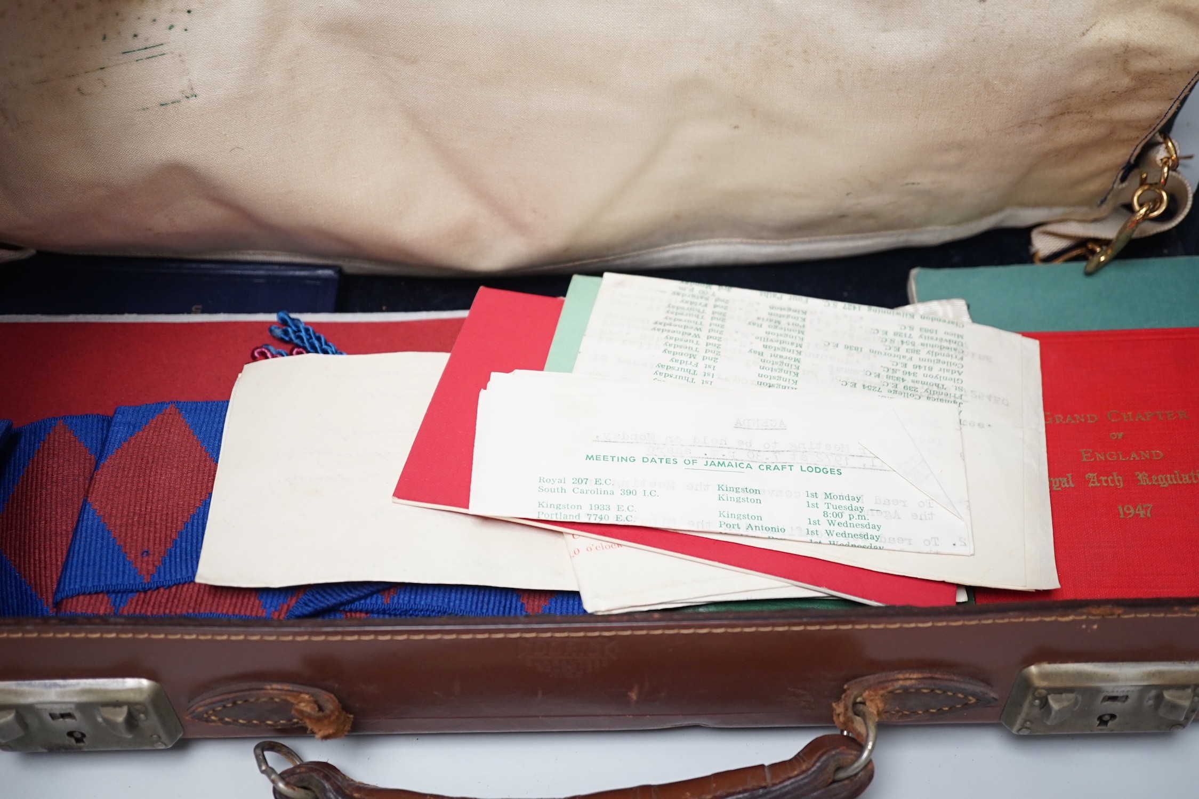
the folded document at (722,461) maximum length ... 140 millimetres.
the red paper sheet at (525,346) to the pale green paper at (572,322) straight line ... 17 millimetres.
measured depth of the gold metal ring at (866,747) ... 359 millimetres.
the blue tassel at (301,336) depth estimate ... 432 millimetres.
